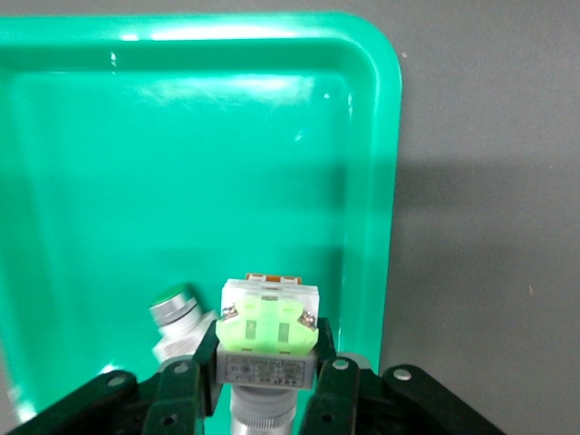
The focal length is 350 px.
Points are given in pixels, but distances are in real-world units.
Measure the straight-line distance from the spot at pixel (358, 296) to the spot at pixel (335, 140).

Close to 99 mm.

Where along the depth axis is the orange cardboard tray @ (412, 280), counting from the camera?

No orange cardboard tray in view, so I can't say.

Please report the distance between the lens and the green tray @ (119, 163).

Its depth is about 233 mm.

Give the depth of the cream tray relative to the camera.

I don't see the cream tray anywhere in the frame.

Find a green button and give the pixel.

(269, 334)

